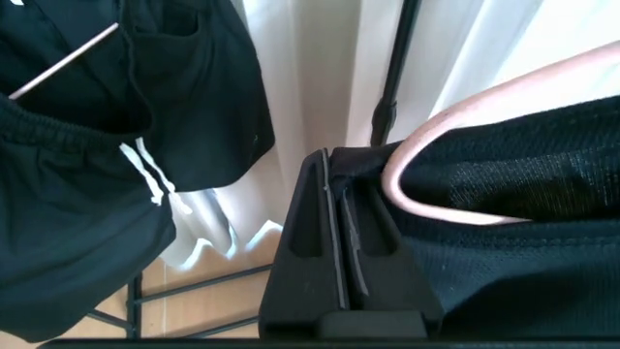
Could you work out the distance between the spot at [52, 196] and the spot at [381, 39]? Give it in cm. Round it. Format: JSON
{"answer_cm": 60}

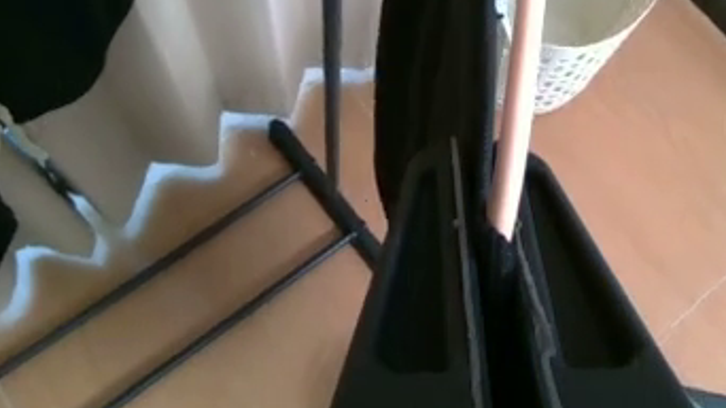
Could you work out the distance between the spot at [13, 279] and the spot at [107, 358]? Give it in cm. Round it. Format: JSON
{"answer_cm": 22}

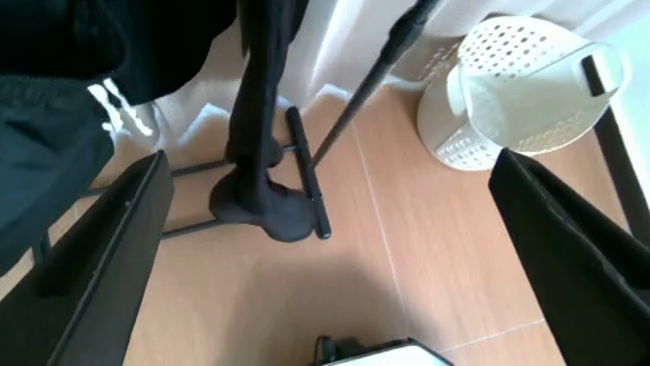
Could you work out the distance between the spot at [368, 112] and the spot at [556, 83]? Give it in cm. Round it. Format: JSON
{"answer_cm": 54}

